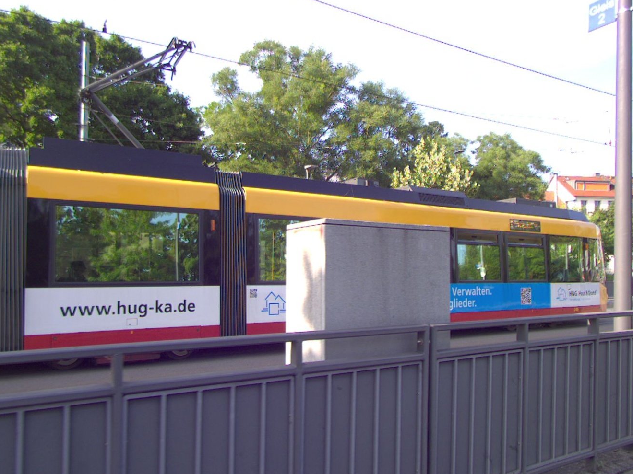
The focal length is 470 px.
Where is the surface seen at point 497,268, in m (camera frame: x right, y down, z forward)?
(4.54, 0.76, 12.04)

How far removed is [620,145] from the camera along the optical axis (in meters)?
3.48

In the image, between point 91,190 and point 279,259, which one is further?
point 91,190

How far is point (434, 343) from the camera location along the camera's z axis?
9.74 meters

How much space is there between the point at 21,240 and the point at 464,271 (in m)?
9.24

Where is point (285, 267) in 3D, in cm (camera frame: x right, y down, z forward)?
(-16, 15, 233)

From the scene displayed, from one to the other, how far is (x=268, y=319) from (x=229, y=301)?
805mm

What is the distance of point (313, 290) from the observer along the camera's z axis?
214cm

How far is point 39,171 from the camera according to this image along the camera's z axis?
6843mm

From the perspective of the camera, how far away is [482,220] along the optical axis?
466 inches

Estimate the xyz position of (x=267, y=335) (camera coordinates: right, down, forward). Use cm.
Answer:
(-89, 172, 846)

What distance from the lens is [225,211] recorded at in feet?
27.5

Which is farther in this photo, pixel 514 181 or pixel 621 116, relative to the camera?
pixel 514 181

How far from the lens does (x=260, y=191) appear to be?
8704 millimetres

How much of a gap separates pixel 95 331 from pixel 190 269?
1953mm

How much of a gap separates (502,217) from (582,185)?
74596 millimetres

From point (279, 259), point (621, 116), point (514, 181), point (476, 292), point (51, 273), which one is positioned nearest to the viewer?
point (279, 259)

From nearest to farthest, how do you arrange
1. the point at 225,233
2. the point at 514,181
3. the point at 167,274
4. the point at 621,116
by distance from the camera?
the point at 621,116
the point at 167,274
the point at 225,233
the point at 514,181

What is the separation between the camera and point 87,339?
6.97 meters

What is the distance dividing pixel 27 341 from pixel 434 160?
569 inches

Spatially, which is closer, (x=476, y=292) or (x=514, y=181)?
(x=476, y=292)

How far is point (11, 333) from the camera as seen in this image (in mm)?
6553

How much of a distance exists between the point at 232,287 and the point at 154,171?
231 cm
